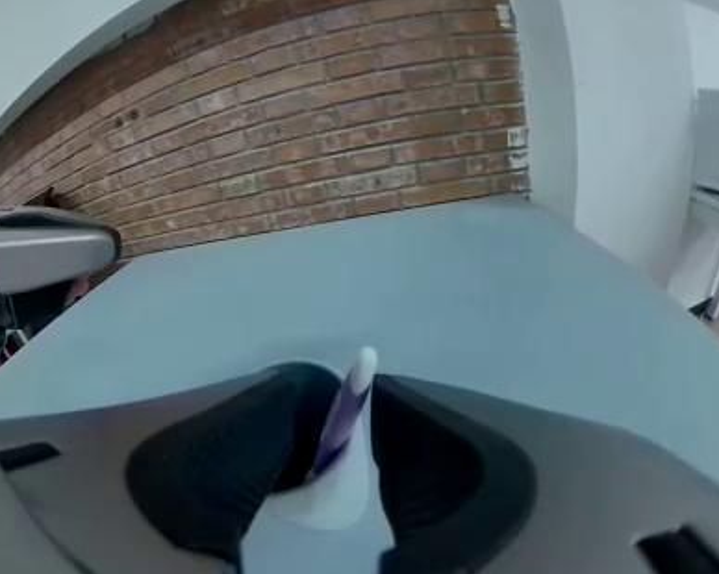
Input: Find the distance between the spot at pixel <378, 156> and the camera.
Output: 62 centimeters from the camera.
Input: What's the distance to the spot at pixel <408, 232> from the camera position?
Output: About 58 centimeters from the camera.
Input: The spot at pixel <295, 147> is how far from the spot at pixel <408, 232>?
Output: Somewhere around 35 centimeters.
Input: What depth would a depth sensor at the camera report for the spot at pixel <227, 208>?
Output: Around 70 centimeters.
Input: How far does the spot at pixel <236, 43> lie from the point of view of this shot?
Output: 47 centimeters from the camera.
